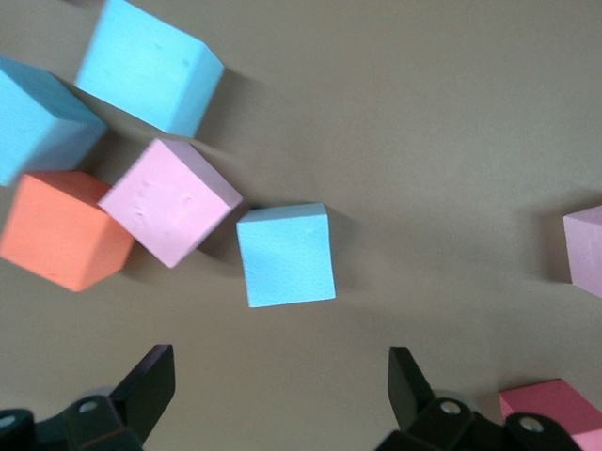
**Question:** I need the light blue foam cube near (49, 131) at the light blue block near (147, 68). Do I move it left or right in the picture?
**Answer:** Right

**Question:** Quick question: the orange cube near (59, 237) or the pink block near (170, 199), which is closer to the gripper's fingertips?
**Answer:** The pink block

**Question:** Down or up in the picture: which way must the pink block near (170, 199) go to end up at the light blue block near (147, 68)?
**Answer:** Up

